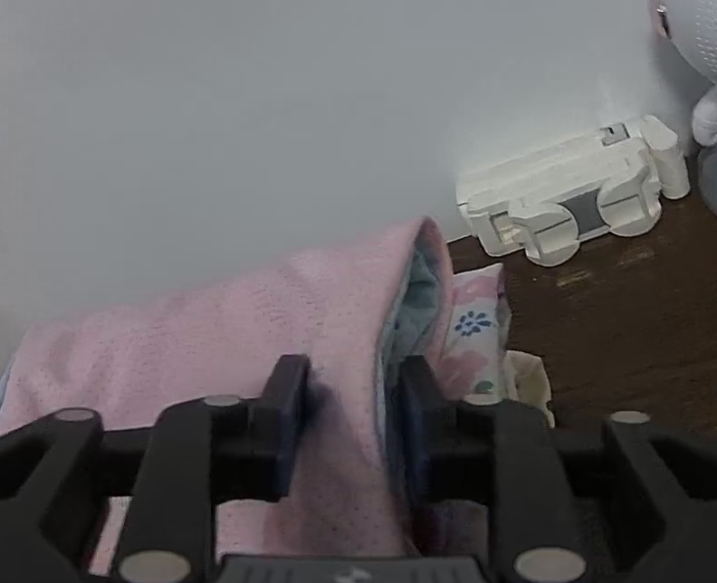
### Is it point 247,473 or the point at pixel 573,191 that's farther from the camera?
the point at pixel 573,191

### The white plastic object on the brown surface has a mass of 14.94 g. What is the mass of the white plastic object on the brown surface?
14.94 g

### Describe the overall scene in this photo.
A black two-fingered gripper reaches toward a pile of folded fabric, with a pink piece nearest the camera. Behind it, a white plastic object sits on a dark brown wooden surface against a plain pale backdrop. Part of another white object shows at the upper right edge.

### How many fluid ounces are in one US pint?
There are 16 US fluid ounces in one US pint.

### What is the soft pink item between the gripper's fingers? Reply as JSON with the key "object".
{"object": "folded fabric"}

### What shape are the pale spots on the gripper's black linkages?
They are round or oval.

